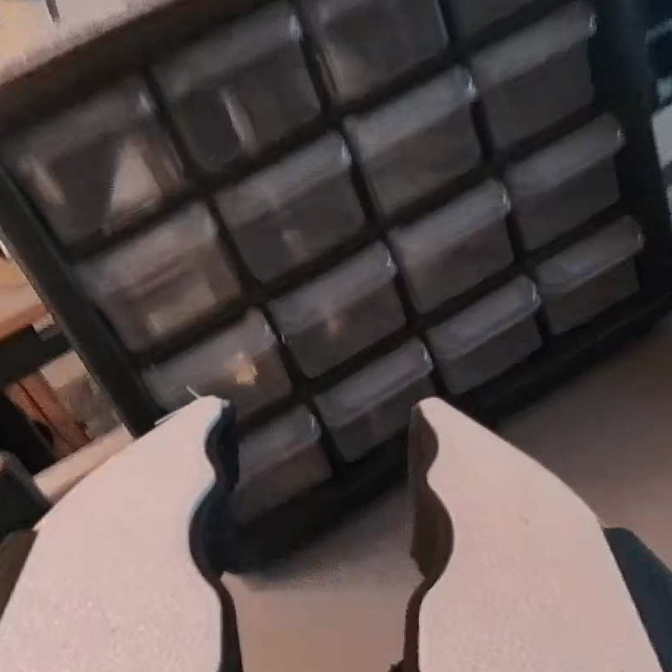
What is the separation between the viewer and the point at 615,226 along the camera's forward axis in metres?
0.34

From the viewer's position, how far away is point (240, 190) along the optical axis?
27.7 cm

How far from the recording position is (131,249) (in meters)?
0.27

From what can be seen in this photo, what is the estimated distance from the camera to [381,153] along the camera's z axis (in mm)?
294

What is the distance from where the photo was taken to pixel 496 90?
12.08 inches

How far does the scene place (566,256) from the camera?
0.33 metres

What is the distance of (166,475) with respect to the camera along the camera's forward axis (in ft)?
0.33
